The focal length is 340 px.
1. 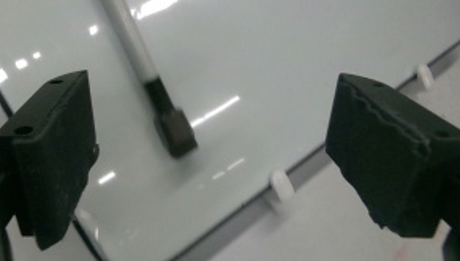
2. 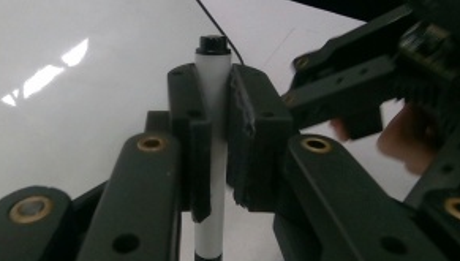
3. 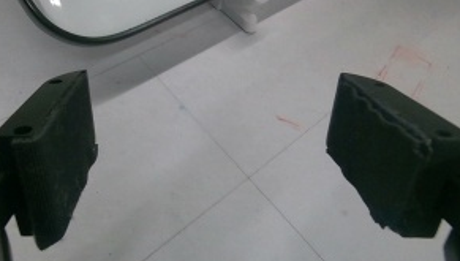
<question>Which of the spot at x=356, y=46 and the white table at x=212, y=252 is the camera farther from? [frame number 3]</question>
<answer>the spot at x=356, y=46</answer>
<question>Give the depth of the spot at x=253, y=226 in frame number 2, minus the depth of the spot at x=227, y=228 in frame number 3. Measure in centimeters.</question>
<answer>10 cm</answer>
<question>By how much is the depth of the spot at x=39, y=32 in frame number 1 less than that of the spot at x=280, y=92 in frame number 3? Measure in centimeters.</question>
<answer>4 cm</answer>
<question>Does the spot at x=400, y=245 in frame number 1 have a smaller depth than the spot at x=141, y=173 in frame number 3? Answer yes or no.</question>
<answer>no</answer>
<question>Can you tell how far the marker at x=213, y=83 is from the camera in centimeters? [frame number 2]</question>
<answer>roughly 11 cm</answer>
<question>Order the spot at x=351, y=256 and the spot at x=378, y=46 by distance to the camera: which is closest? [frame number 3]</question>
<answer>the spot at x=351, y=256</answer>
